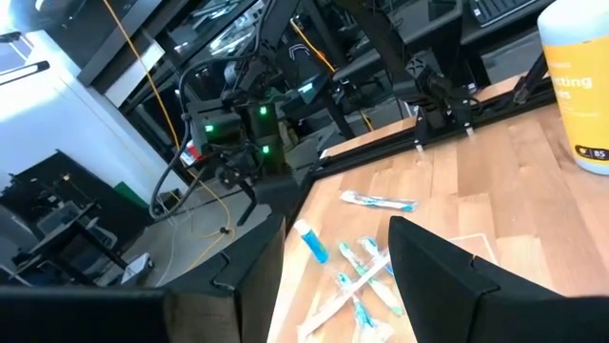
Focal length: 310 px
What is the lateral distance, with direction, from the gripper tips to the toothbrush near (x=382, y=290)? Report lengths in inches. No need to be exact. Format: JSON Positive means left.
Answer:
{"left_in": -4}
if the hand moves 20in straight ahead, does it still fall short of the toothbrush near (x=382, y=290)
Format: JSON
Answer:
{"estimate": false}
